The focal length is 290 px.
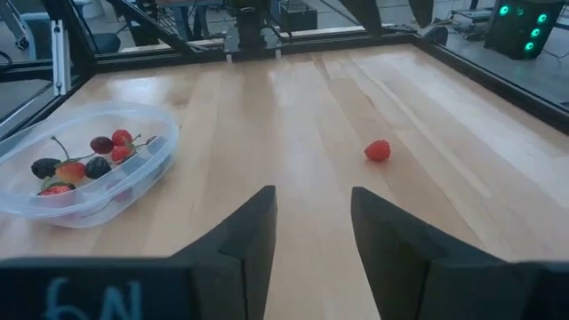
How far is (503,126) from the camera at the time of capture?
1.227 feet

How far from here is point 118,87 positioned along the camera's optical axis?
1.834 ft

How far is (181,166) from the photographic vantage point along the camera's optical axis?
362 millimetres

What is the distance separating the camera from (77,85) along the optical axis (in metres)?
0.57

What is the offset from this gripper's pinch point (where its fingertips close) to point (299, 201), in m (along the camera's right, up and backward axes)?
(0.003, -0.023, -0.188)

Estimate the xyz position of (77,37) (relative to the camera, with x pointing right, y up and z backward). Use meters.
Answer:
(-0.417, 0.246, -0.575)

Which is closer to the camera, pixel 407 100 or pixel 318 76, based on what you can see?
pixel 407 100

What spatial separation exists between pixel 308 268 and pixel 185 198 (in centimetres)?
15.7

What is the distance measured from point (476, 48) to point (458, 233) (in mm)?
3546

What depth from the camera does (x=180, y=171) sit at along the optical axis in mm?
353

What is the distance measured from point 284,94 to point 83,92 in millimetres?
391

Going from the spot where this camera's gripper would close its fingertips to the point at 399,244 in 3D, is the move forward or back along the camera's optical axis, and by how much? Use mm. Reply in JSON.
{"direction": "back", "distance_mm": 38}

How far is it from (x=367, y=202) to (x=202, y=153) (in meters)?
0.32

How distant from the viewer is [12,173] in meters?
0.34

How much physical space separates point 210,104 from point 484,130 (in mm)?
399

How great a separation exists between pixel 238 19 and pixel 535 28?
118.90 inches

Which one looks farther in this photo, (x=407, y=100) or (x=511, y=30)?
(x=511, y=30)

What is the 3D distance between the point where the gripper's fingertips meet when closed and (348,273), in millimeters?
138

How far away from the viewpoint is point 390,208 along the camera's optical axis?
8.8 cm

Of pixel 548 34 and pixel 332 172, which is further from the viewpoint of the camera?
pixel 548 34

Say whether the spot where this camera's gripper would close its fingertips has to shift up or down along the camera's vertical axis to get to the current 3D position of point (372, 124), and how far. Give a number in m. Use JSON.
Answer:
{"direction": "up", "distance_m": 0.067}

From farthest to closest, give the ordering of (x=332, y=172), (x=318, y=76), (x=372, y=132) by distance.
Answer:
1. (x=318, y=76)
2. (x=372, y=132)
3. (x=332, y=172)

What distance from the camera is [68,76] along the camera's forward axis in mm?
550

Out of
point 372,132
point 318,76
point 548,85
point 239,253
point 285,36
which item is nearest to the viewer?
point 239,253

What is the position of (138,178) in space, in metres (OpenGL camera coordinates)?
(-0.142, -0.017, -0.279)

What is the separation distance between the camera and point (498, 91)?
1.412ft

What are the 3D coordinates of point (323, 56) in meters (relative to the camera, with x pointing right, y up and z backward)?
(0.081, 0.227, -0.633)
